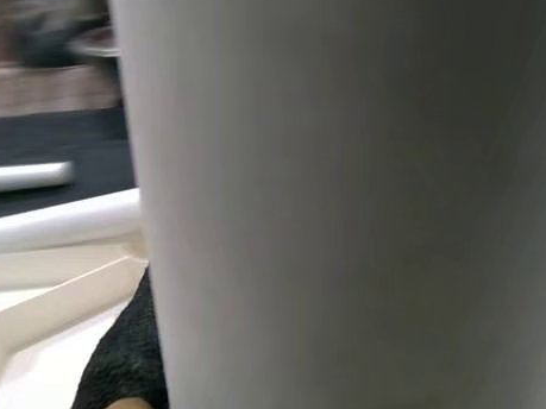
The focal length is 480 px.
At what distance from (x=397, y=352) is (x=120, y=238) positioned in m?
0.292

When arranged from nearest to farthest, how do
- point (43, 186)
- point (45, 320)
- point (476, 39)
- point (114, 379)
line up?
point (476, 39) → point (114, 379) → point (45, 320) → point (43, 186)

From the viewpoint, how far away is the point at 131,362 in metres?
0.068

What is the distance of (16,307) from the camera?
0.281 metres

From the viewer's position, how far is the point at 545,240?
51 mm

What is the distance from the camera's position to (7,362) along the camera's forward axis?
0.271 metres

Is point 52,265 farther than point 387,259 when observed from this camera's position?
Yes

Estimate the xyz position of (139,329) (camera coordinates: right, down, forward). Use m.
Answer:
(-0.020, 0.019, 0.072)

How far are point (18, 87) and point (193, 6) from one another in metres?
1.039

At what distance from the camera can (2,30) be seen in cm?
89.0

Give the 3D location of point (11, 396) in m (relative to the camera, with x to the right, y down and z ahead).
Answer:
(-0.141, 0.103, 0.252)

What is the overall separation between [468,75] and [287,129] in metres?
0.016

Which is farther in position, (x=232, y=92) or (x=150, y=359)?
(x=150, y=359)

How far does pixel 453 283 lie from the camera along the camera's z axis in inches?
2.01

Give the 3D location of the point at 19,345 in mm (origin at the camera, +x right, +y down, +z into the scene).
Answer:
(-150, 84, 279)

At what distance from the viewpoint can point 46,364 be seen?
10.61 inches

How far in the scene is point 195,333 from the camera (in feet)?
0.198

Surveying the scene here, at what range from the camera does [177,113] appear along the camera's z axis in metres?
0.049

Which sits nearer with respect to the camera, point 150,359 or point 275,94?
point 275,94

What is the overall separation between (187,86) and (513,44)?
3.0 cm

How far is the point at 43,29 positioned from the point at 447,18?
1.013 m

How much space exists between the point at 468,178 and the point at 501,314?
18 mm

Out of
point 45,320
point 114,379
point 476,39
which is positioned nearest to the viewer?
point 476,39
